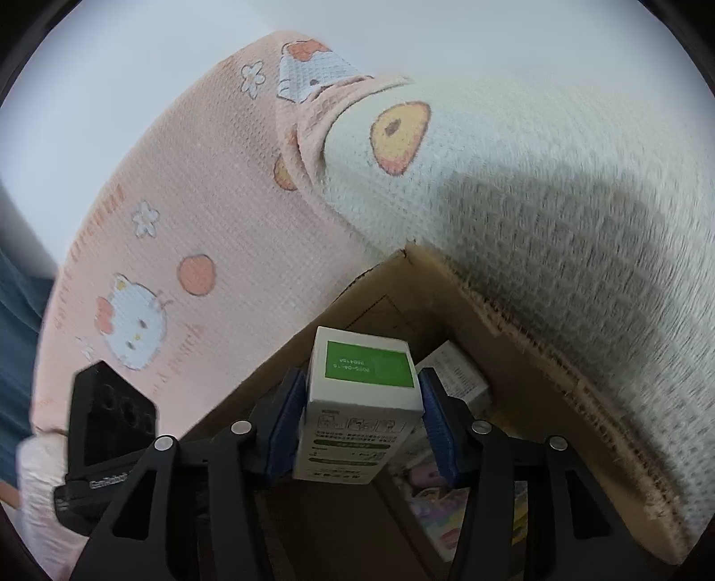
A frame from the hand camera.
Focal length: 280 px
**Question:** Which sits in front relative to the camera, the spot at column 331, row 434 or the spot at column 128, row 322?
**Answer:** The spot at column 331, row 434

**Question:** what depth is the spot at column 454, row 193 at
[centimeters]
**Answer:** 11.8 cm

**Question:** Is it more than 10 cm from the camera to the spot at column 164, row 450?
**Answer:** No

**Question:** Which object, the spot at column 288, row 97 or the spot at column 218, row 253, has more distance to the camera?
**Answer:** The spot at column 218, row 253

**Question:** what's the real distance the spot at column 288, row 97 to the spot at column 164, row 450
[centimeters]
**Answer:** 34.5 cm

